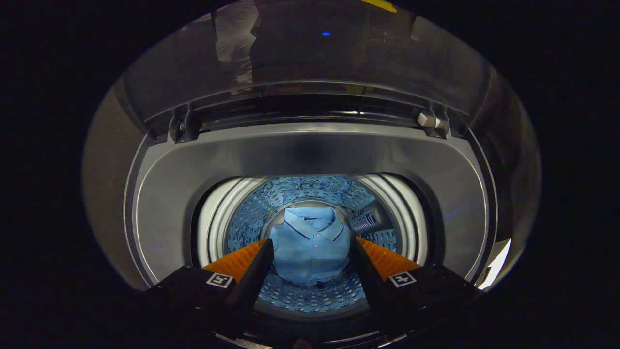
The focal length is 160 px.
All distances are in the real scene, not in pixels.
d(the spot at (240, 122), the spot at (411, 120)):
16 centimeters.
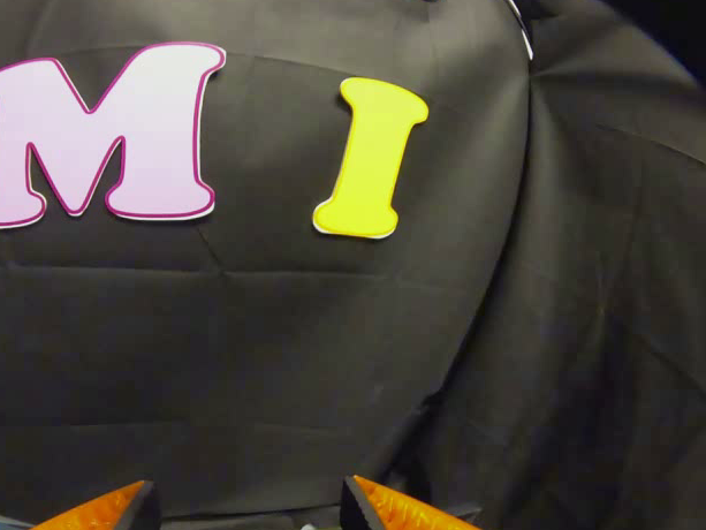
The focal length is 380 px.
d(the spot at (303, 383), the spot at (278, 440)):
17 centimeters.
